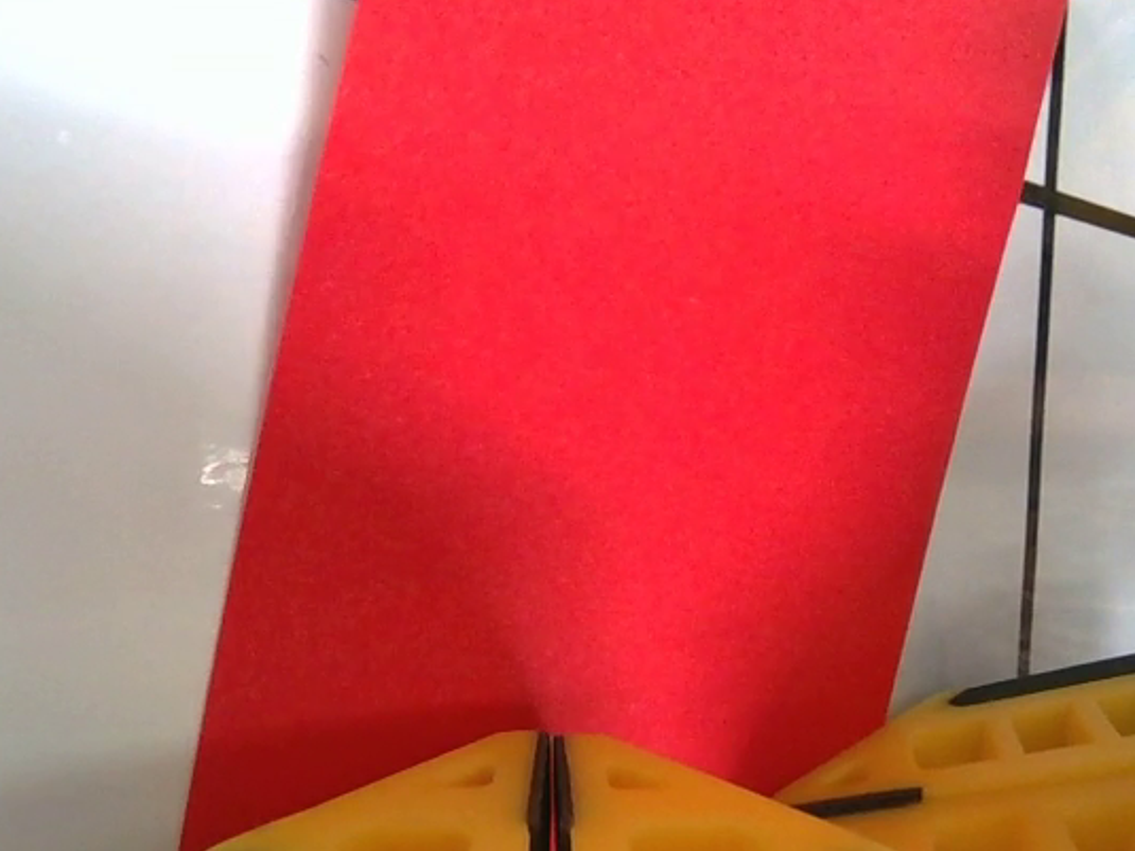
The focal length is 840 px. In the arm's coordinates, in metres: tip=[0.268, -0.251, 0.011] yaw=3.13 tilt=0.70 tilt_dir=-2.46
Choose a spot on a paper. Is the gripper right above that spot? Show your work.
Paper: at (652, 334)
Where the gripper would land: (538, 761)
Offset right in the image ~ 0.015 m
Offset up in the image ~ 0.049 m
Image right, in the arm's axes = (cos(yaw), sin(yaw)) = (cos(3.13), sin(3.13)) = (-1.000, 0.012)
Image up, in the arm's axes = (-sin(yaw), cos(yaw)) = (-0.012, -1.000)
Move = offset right * image right + offset up * image up = 0.015 * (-1.000, 0.012) + 0.049 * (-0.012, -1.000) = (-0.016, -0.049) m
New position = tip + move = (0.268, -0.251) + (-0.016, -0.049) = (0.252, -0.300) m
Length of the move = sqrt((-0.016)**2 + (-0.049)**2) = 0.052 m
Lined up (within 0.02 m)? 0.052 >= 0.02, so no
